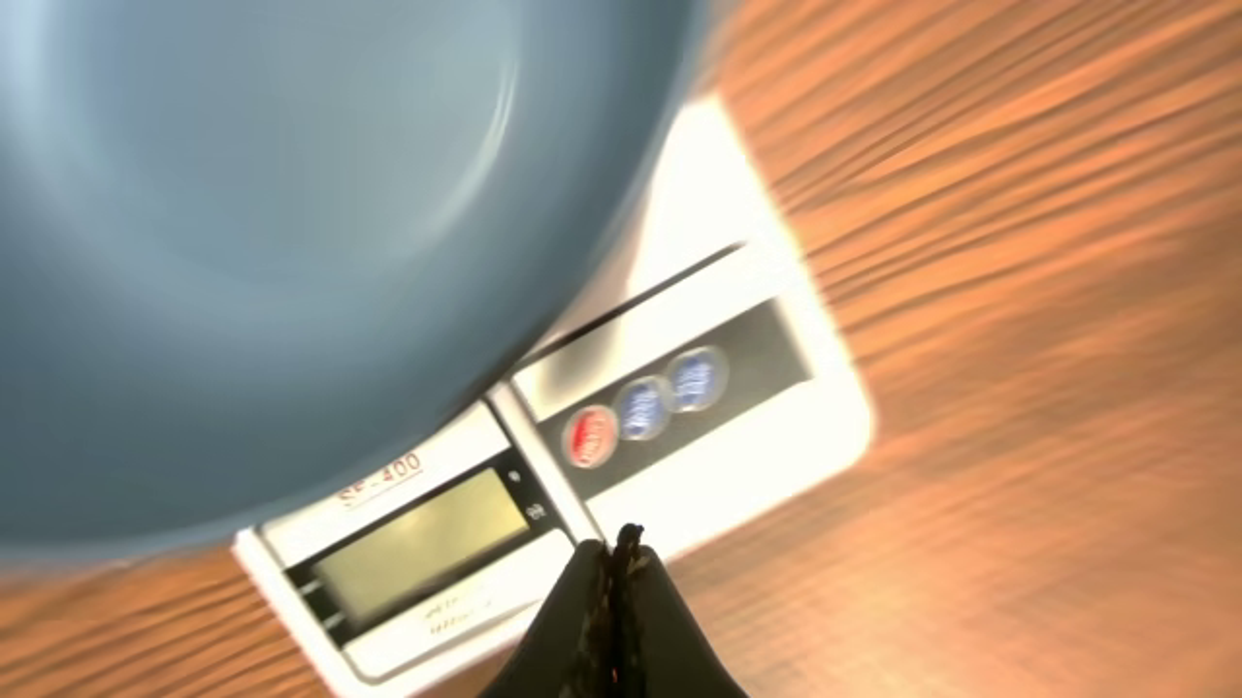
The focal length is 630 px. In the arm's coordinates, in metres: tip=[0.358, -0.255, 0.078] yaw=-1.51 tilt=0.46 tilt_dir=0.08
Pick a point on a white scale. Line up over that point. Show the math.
White scale: at (680, 410)
Going straight down, the gripper lands at: (621, 488)
Error right in the picture ≈ 0.014 m
Error up in the picture ≈ 0.019 m
Picture right, in the arm's axes = (cos(yaw), sin(yaw)) = (cos(-1.51), sin(-1.51)) = (0.061, -0.998)
Picture up, in the arm's axes = (-sin(yaw), cos(yaw)) = (0.998, 0.061)
Move = error right × picture right + error up × picture up = 0.014 × (0.061, -0.998) + 0.019 × (0.998, 0.061) = (0.020, -0.013) m
Goal = tip + move = (0.358, -0.255) + (0.020, -0.013) = (0.378, -0.268) m
Length of the move = √(0.020² + (-0.013)²) = 0.024 m
Already lined up (within 0.02 m)? 0.024 ≥ 0.02, so no
